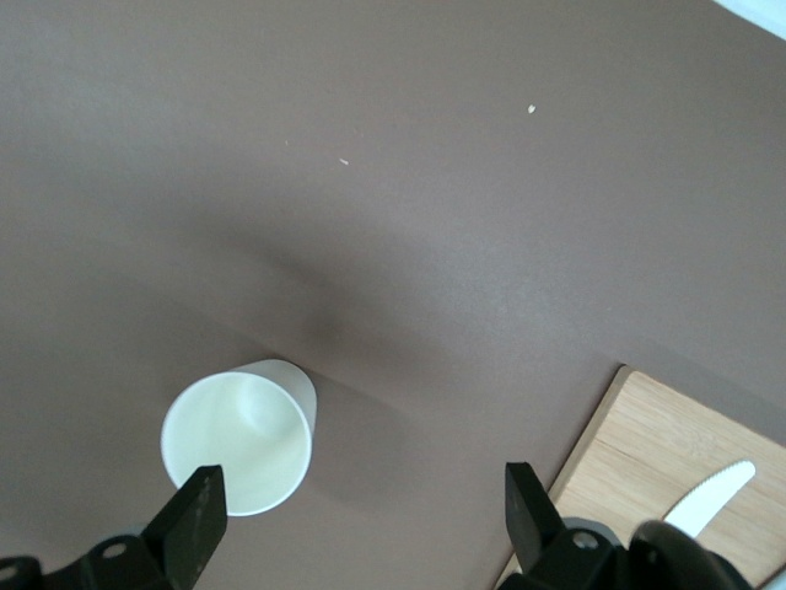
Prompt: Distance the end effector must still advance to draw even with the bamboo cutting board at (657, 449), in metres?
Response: ~0.130 m.

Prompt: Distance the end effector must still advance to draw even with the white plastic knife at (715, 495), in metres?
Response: ~0.127 m.

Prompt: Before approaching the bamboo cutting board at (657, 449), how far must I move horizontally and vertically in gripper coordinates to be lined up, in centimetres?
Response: 17.9 cm right; 5.3 cm down.

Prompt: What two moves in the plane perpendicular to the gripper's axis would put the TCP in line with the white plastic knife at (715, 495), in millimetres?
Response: 217 mm right; 83 mm down.

